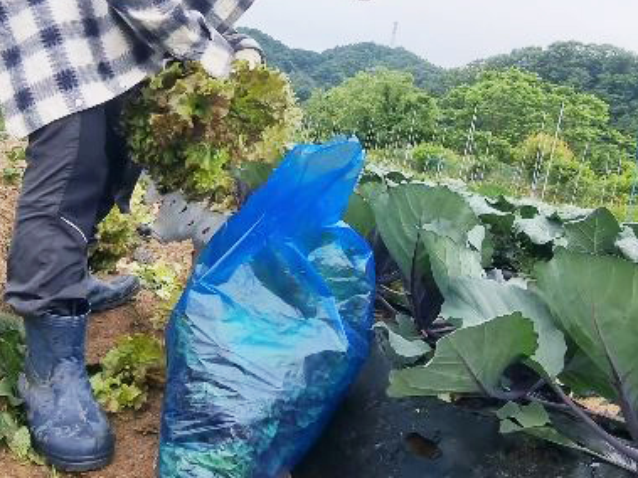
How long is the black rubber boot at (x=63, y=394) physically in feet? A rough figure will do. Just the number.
1
